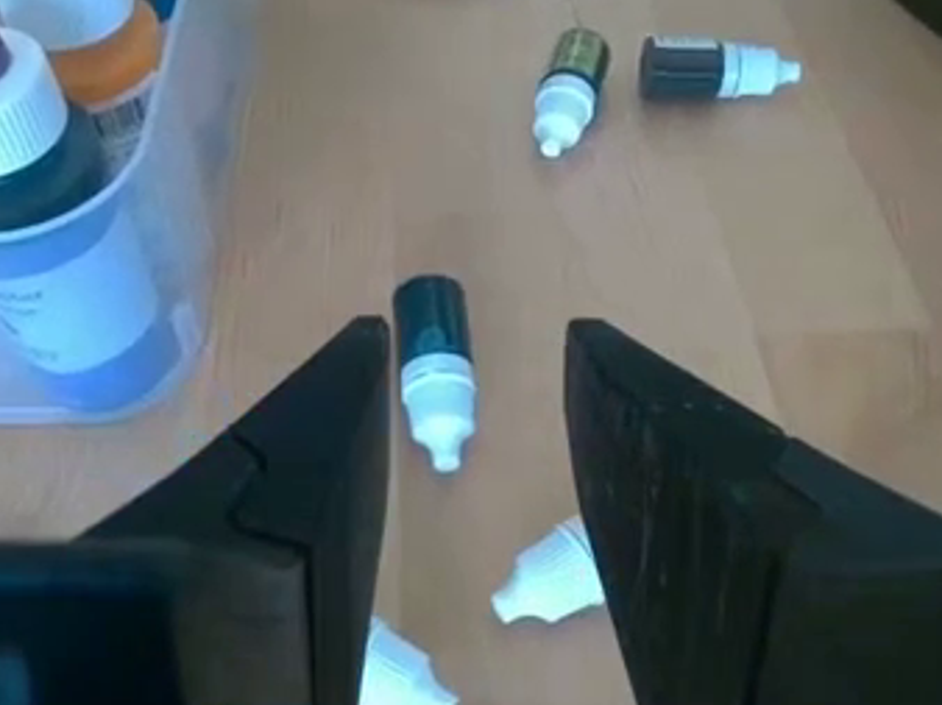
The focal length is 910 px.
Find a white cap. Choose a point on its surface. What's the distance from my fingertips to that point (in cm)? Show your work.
Where the fingertips would meet: at (485, 379), depth ≈ 10.9 cm
White cap: at (553, 589), depth ≈ 18.2 cm
Forward = object depth − fingertip depth = 18.2 − 10.9 = 7.3 cm
Right of the fingertips ≈ 2.1 cm
Down from the fingertips ≈ 5.5 cm
Distance = √(forward² + right² + down²) = √(7.3² + 2.1² + 5.5²) = 9.4 cm
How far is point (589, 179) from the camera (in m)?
0.272
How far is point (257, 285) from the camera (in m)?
0.252
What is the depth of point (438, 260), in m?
0.255
